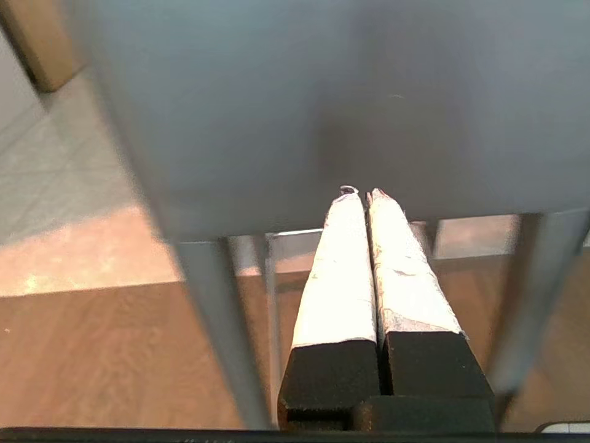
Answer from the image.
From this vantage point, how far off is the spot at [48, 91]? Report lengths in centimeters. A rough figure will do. 223
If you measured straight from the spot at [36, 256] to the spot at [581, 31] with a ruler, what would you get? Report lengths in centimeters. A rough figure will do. 133
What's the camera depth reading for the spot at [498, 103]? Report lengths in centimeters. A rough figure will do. 26
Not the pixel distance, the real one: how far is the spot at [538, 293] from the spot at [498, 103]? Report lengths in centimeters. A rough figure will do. 24
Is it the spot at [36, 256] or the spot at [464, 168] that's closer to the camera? spot at [464, 168]
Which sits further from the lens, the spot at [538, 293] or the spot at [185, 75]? spot at [538, 293]
